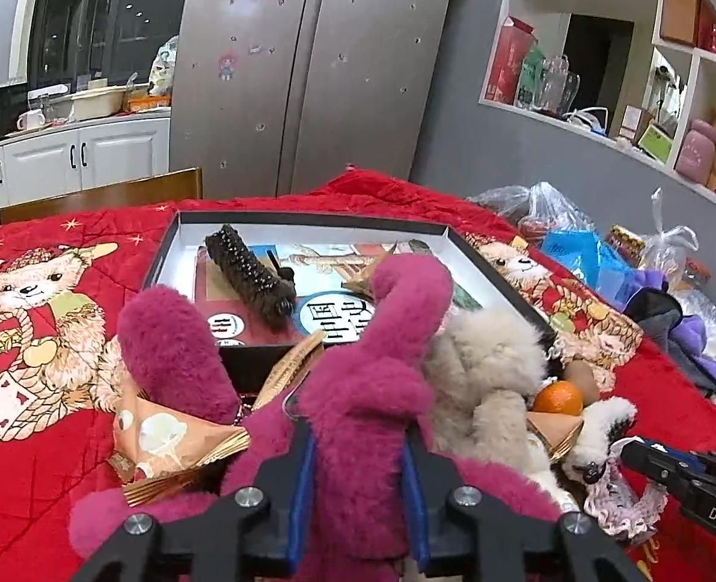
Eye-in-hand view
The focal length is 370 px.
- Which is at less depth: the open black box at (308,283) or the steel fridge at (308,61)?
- The open black box
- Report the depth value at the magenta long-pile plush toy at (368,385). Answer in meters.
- 0.104 meters
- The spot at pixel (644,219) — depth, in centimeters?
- 59.3 centimeters
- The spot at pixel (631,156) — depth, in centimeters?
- 60.4 centimeters
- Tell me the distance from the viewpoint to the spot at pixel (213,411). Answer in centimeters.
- 14.0 centimeters
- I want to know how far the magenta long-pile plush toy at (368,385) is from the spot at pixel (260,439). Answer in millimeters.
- 47 millimeters
